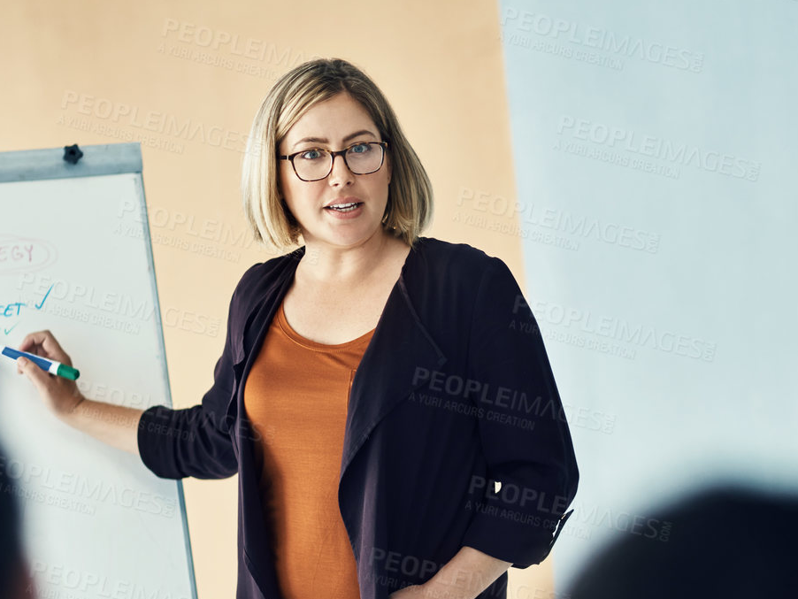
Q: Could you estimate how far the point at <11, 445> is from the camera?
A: I'd say 1.66 metres.
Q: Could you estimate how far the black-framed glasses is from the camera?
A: I'd say 1.63 metres.
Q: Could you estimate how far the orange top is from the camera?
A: I'd say 1.61 metres.
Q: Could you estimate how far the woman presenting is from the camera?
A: I'd say 1.58 metres.
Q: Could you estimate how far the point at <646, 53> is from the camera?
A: I'd say 1.90 metres.
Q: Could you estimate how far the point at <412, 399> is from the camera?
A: I'd say 1.57 metres.
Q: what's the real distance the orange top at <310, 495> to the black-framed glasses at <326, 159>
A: About 0.41 metres, straight-line.
